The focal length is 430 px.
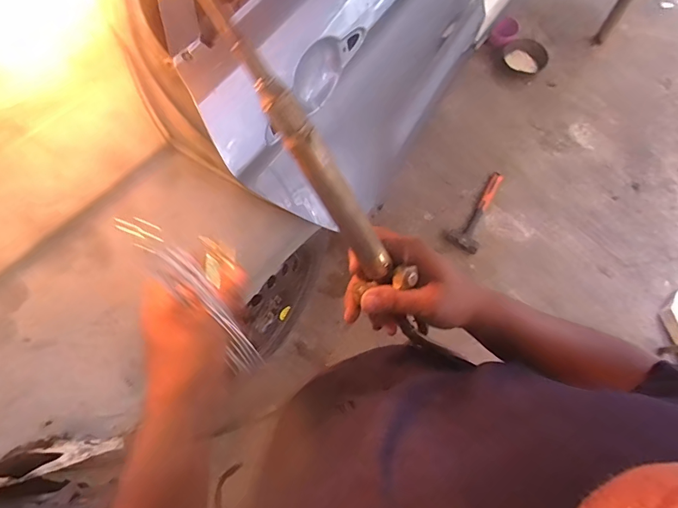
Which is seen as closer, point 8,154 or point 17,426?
point 8,154

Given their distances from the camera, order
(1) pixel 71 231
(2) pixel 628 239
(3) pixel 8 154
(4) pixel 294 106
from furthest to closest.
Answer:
(2) pixel 628 239 > (1) pixel 71 231 > (3) pixel 8 154 > (4) pixel 294 106

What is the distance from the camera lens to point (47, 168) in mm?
516

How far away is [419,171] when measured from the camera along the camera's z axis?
1740 mm

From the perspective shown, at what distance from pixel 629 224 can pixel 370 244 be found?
1.618 metres

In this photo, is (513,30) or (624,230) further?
(513,30)

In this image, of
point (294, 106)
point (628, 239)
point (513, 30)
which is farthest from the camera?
point (513, 30)

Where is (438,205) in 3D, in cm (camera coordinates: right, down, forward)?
(39.8, -19.3, 171.8)

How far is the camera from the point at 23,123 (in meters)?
0.497

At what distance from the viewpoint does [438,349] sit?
0.491 metres

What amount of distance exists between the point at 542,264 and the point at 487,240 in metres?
0.220

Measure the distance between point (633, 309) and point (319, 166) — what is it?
157.7 cm

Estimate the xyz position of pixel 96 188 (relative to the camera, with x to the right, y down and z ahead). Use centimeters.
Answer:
(-31.2, -8.4, 55.2)

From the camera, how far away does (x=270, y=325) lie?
1.371 metres

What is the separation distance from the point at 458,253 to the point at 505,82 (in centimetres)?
81.6

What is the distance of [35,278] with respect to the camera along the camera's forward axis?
0.547 meters

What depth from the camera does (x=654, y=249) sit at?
1.578 metres

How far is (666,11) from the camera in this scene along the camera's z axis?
76.36 inches

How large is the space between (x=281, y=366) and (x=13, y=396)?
3.131 feet

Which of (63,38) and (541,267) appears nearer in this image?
(63,38)

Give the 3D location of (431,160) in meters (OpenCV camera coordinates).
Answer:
(0.377, -0.382, 1.744)

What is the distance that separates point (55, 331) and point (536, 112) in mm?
1887

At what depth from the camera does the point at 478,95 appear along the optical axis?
1.809 meters
